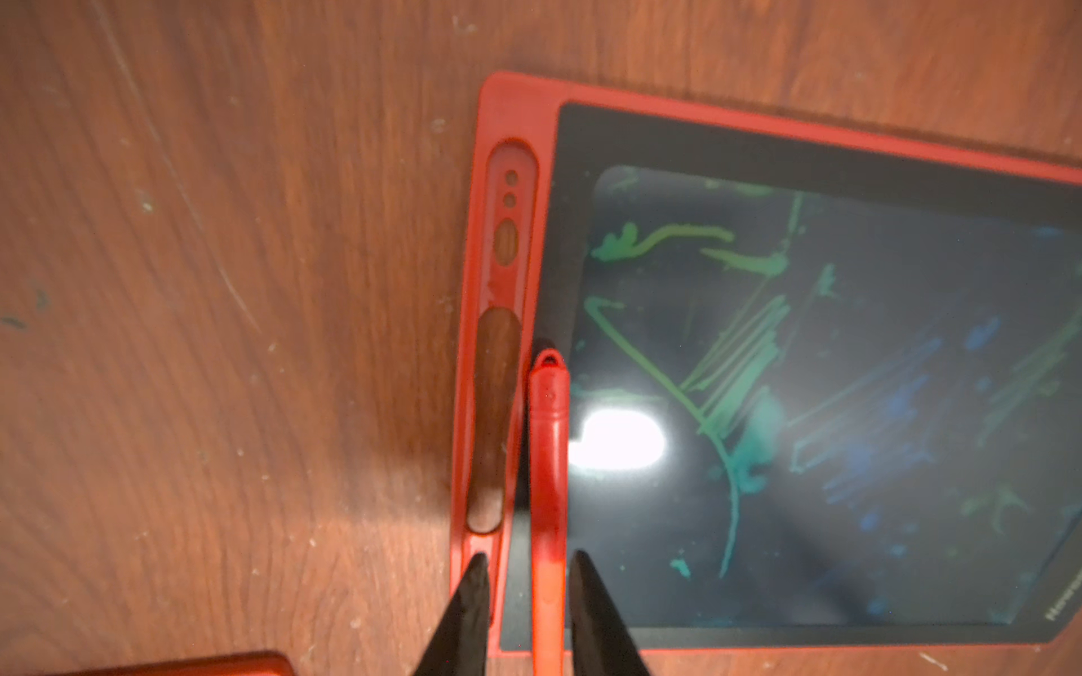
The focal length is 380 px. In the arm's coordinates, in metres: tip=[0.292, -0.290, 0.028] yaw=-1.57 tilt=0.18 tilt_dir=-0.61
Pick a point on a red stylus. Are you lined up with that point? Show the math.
Red stylus: at (548, 468)
Going straight down, the gripper lands at: (534, 561)
Error right in the picture ≈ 0.004 m
Error up in the picture ≈ 0.025 m
Picture right, in the arm's axes = (cos(yaw), sin(yaw)) = (cos(-1.57), sin(-1.57)) = (0.001, -1.000)
Picture up, in the arm's axes = (-sin(yaw), cos(yaw)) = (1.000, 0.001)
Move = error right · picture right + error up · picture up = 0.004 · (0.001, -1.000) + 0.025 · (1.000, 0.001) = (0.025, -0.004) m
Target = tip + move = (0.292, -0.290) + (0.025, -0.004) = (0.317, -0.294) m
Distance to move = √(0.025² + (-0.004)²) = 0.025 m
Lined up (within 0.02 m)? 0.025 ≥ 0.02, so no
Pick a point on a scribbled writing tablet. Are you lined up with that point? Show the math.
Scribbled writing tablet: at (819, 410)
Going straight down, the gripper lands at: (534, 561)
Error right in the picture ≈ 0.076 m
Error up in the picture ≈ 0.032 m
Picture right, in the arm's axes = (cos(yaw), sin(yaw)) = (cos(-1.57), sin(-1.57)) = (0.001, -1.000)
Picture up, in the arm's axes = (-sin(yaw), cos(yaw)) = (1.000, 0.001)
Move = error right · picture right + error up · picture up = 0.076 · (0.001, -1.000) + 0.032 · (1.000, 0.001) = (0.032, -0.076) m
Target = tip + move = (0.292, -0.290) + (0.032, -0.076) = (0.324, -0.366) m
Distance to move = √(0.032² + (-0.076)²) = 0.082 m
Lined up (within 0.02 m)? 0.082 ≥ 0.02, so no
